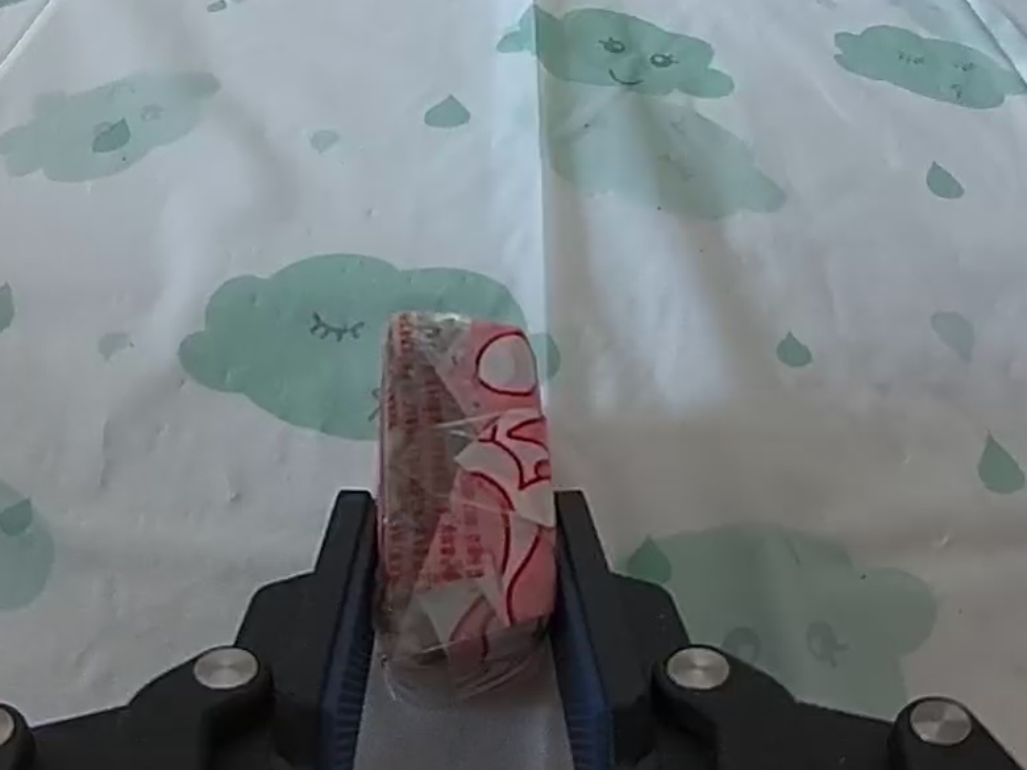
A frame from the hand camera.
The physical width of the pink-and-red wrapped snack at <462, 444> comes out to 1 in.
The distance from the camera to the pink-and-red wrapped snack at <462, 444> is 4 in.
